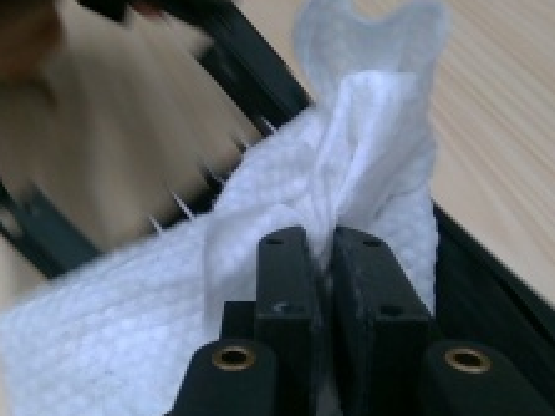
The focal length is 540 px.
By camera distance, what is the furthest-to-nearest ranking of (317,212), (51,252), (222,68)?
1. (222,68)
2. (51,252)
3. (317,212)

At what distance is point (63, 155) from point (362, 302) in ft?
0.504

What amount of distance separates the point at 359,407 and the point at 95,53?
207 mm

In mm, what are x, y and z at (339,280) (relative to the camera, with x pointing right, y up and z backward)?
(10, -12, -89)

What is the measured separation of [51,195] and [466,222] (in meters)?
0.138

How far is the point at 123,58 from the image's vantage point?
230 millimetres

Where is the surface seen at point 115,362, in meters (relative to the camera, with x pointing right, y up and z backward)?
(-0.030, -0.029, -0.098)

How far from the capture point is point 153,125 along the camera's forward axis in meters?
0.204

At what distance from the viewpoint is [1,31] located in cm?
16.8

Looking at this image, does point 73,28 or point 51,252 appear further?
point 73,28

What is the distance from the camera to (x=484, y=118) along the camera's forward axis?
20.0cm

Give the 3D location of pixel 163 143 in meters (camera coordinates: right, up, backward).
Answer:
(-0.042, 0.023, -0.198)

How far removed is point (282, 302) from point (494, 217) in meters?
0.119

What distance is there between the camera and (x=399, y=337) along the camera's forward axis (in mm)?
70

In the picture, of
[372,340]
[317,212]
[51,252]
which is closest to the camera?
[372,340]

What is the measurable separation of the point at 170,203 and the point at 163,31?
10.0 cm

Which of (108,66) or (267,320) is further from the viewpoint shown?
(108,66)

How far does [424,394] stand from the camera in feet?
0.216

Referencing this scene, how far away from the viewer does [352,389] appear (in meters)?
0.076

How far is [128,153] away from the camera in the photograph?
195mm

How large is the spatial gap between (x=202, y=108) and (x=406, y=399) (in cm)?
15.8

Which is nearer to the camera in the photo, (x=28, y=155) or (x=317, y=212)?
(x=317, y=212)

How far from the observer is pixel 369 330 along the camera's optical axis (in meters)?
0.070
